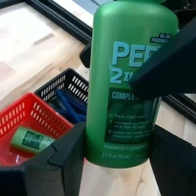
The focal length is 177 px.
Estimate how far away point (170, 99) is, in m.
0.541
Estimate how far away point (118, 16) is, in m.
0.072
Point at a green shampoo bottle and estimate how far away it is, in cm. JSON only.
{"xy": [111, 120], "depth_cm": 8.4}
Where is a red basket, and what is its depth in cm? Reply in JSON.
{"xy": [16, 122], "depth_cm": 32.0}
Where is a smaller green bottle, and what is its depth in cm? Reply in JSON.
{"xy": [33, 140], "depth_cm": 29.4}
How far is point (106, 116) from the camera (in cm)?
8.4
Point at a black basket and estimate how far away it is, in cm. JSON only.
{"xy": [60, 84], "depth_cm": 38.6}
